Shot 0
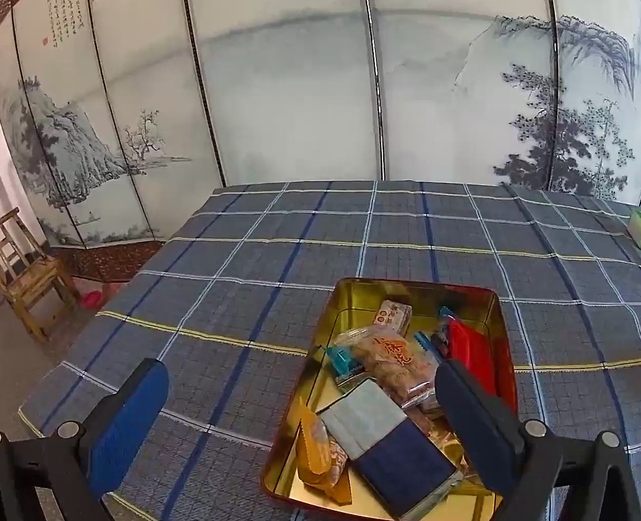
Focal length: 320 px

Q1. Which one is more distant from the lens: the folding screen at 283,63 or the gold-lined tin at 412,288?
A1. the folding screen

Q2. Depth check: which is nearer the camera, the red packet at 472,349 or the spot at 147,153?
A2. the red packet at 472,349

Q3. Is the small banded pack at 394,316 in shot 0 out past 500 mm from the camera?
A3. no

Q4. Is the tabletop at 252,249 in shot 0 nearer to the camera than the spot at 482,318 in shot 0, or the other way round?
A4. the spot at 482,318 in shot 0

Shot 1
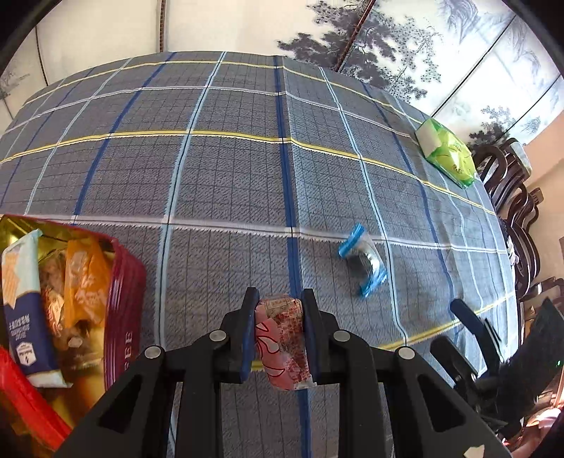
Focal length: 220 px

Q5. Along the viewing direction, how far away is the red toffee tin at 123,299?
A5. 100 mm

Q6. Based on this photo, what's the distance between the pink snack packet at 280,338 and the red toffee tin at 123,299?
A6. 94 mm

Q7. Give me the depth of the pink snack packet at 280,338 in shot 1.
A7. 98 mm

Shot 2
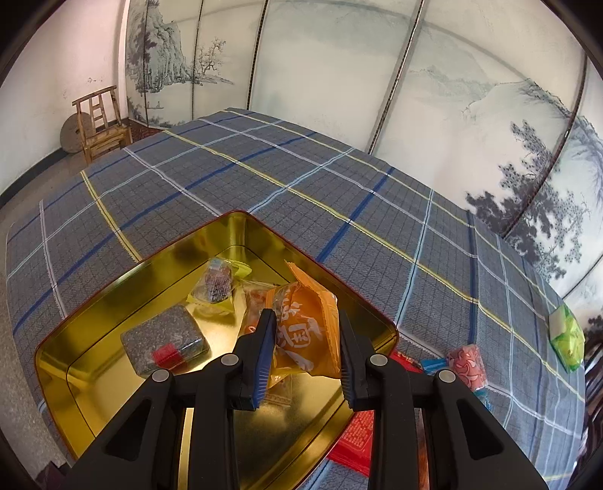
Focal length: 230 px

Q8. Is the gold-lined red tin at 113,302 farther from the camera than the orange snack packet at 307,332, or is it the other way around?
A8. the gold-lined red tin

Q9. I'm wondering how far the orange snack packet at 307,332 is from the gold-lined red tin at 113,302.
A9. 155 mm

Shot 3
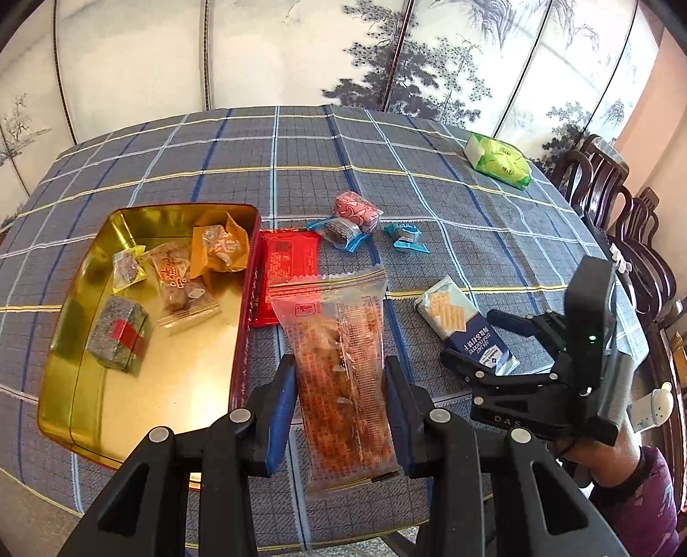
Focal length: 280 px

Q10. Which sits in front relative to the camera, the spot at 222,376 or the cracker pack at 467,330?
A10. the spot at 222,376

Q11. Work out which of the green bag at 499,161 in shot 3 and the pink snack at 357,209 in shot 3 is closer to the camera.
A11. the pink snack

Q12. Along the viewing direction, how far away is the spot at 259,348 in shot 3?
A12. 218 mm

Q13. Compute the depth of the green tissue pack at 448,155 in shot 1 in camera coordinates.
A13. 281 mm

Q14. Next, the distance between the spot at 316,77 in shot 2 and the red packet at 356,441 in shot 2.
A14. 809 mm

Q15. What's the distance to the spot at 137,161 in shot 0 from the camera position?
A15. 1048 mm

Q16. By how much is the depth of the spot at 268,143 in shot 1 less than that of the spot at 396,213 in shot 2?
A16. 127 mm

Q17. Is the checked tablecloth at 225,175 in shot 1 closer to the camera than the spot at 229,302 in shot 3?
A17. yes

